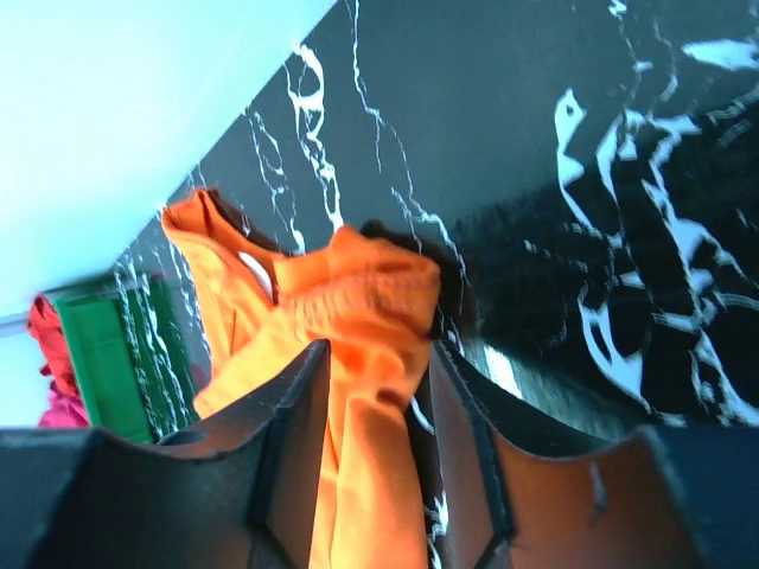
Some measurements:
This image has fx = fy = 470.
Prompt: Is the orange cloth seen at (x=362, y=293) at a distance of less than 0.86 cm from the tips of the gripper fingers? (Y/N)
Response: N

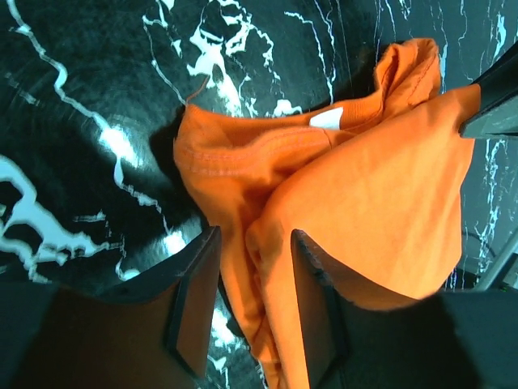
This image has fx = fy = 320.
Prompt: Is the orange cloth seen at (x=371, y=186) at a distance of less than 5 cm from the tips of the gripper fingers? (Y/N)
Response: N

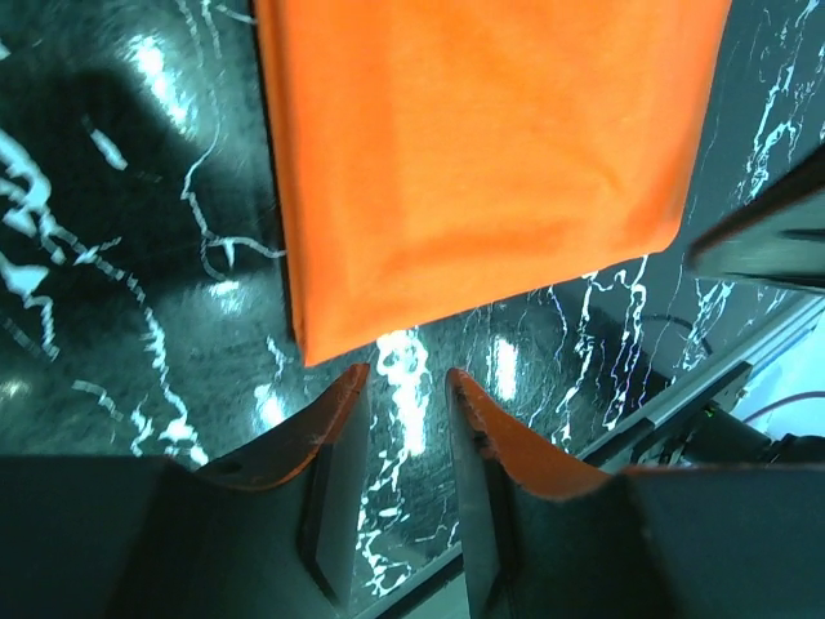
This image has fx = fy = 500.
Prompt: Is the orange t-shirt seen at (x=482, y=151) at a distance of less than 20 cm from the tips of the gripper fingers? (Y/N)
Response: Y

